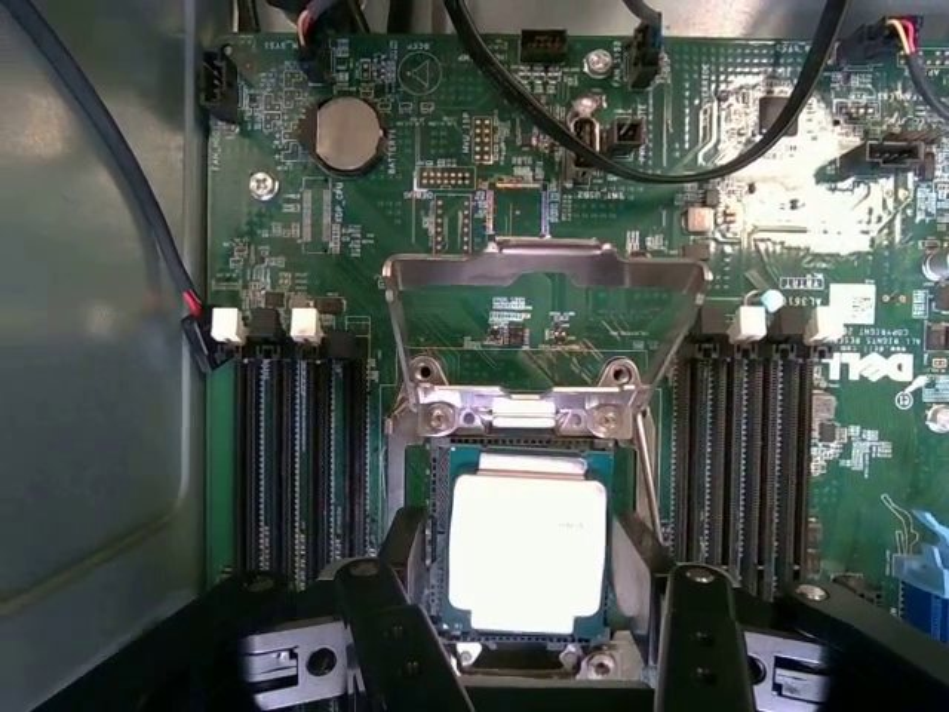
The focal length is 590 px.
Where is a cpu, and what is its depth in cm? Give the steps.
Pixel: (527, 558)
Opposite edges: (520, 636), (523, 448)
Span in pixels = √((523 - 520)² + (636 - 448)²) = 188 px
Actual span ≈ 5.3 cm
Depth = focal length · actual span / span in pixels = 590 · 5.3 / 188 = 16.6 cm
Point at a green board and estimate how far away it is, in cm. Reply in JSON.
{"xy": [490, 134], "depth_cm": 16.6}
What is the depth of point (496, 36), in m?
0.166
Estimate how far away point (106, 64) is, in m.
0.126
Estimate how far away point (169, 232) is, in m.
0.147
